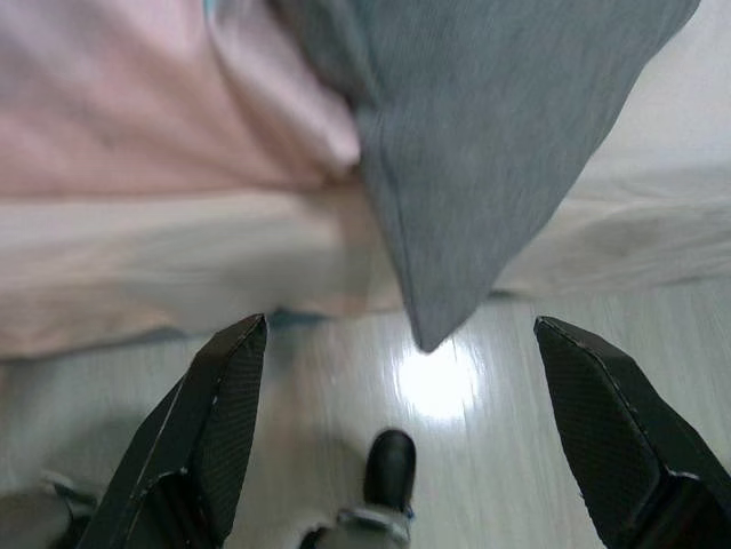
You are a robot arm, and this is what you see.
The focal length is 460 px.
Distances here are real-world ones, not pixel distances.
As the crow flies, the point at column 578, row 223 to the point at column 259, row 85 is 24cm.
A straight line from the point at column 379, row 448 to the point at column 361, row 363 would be 13cm long.
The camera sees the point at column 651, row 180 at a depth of 29cm.
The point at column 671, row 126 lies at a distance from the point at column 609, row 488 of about 28cm.
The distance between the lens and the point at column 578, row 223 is 31cm.
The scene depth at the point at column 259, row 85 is 17cm.
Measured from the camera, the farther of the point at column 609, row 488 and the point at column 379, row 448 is the point at column 379, row 448.
